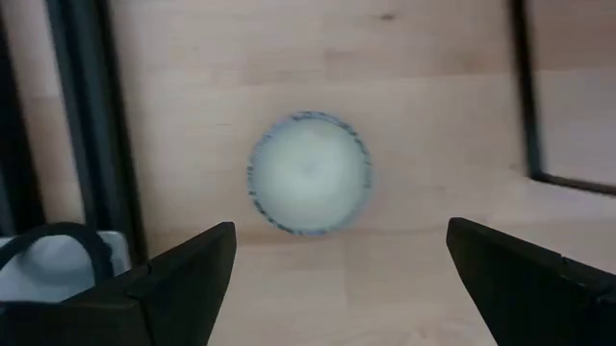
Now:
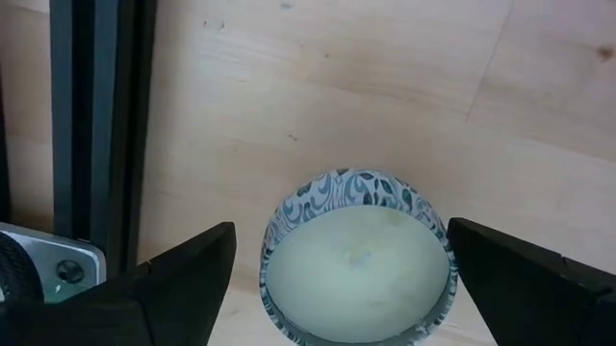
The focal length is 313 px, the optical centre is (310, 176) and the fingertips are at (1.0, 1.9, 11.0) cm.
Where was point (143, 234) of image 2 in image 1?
[149, 226]
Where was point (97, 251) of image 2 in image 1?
[120, 233]
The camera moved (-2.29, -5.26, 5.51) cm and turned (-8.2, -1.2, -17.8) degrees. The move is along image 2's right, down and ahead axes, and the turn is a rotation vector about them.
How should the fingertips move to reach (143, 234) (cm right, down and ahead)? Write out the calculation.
In image 1: (149, 226)
Lens distortion: small
Corrected for the turn = (149, 226) rotated by (8.2, 1.2, 17.8) degrees = (157, 131)
Parallax in y = 131 - 234 = -103 px
Pixels from centre = 131 - 176 = -45 px
Depth = (focal length × move down - pixels from centre × move ahead) / parallax = (313 × (-5.26) - (-45) × 5.51) / (-103) = (-1646.38 - (-247.95)) / (-103) = -1398.43 / (-103) = 13.6 cm
Right of the camera = (x - centre x) × depth / focal length = (143 - 310) × 13.6 / 313 = -7.3 cm
Down from the camera = (y - centre y) × depth / focal length = (234 - 176) × 13.6 / 313 = 2.5 cm
Offset = (right, down, depth) - fingertips = (-7.3, 2.5, 13.6) - (1.0, 1.9, 11.0) = (-8.3, 0.6, 2.6) cm
Between the fingers? no
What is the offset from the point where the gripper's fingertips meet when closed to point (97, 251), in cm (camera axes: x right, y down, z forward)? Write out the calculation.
In image 1: (120, 233)
Lens distortion: small
Corrected for the turn = (120, 233) rotated by (8.2, 1.2, 17.8) degrees = (128, 129)
Parallax in y = 129 - 251 = -122 px
Pixels from centre = 129 - 176 = -47 px
Depth = (focal length × move down - pixels from centre × move ahead) / parallax = (313 × (-5.26) - (-47) × 5.51) / (-122) = (-1646.38 - (-258.97)) / (-122) = -1387.41 / (-122) = 11.4 cm
Right of the camera ≈ -7.9 cm
Down from the camera ≈ 2.8 cm
Offset = (right, down, depth) - fingertips = (-7.9, 2.8, 11.4) - (1.0, 1.9, 11.0) = (-8.9, 0.9, 0.4) cm
Between the fingers? no
